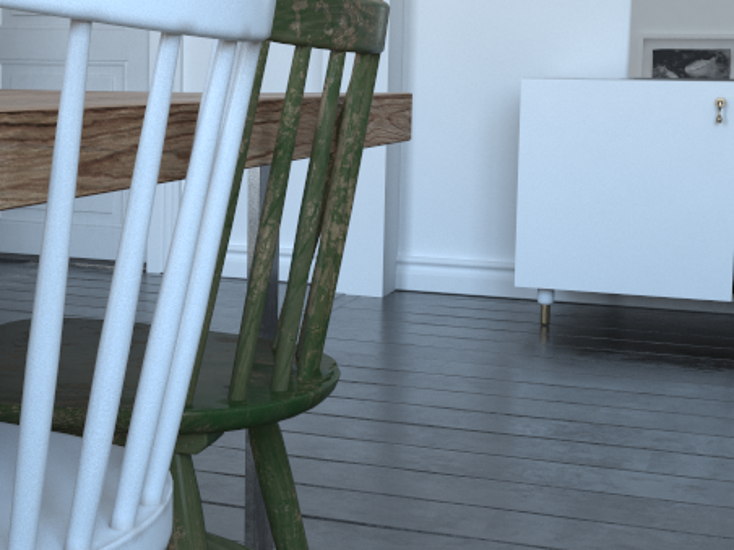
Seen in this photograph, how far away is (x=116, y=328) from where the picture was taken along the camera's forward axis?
2.80ft

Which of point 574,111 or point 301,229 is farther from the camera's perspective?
point 574,111

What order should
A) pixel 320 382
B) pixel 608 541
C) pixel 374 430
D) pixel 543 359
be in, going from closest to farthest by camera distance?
1. pixel 320 382
2. pixel 608 541
3. pixel 374 430
4. pixel 543 359

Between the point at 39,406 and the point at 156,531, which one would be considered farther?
the point at 156,531

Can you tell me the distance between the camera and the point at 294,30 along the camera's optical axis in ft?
3.97

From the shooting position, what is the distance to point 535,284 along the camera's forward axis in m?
4.28

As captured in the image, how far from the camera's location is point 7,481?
3.40 feet

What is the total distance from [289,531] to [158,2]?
0.90m

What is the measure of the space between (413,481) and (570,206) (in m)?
1.73

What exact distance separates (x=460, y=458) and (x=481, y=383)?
0.69m

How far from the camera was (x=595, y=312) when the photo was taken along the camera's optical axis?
4.64m

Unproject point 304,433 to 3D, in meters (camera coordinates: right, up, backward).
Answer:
(-0.13, -0.33, -2.98)

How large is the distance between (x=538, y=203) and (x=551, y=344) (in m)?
0.44

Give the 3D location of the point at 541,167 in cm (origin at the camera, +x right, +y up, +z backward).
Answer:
(50, 31, -424)

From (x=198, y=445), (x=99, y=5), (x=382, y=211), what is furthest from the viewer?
(x=382, y=211)

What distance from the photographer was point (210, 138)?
0.89 metres

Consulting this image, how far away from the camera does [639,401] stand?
3.40 meters

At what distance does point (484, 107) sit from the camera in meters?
4.82

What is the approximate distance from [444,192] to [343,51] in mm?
3613

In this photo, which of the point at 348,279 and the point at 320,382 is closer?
the point at 320,382

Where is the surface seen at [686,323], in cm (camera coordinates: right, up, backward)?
(95, -14, -448)

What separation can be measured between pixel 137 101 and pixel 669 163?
317 cm

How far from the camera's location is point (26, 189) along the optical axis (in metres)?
0.89
